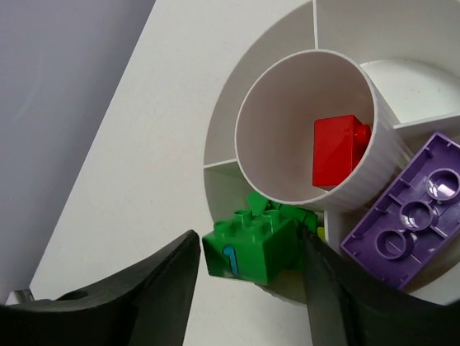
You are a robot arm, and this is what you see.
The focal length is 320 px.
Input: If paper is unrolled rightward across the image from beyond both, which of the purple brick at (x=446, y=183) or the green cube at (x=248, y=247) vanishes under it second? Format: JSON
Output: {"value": "the purple brick"}
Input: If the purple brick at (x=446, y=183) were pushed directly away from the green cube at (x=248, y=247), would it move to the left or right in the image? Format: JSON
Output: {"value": "right"}
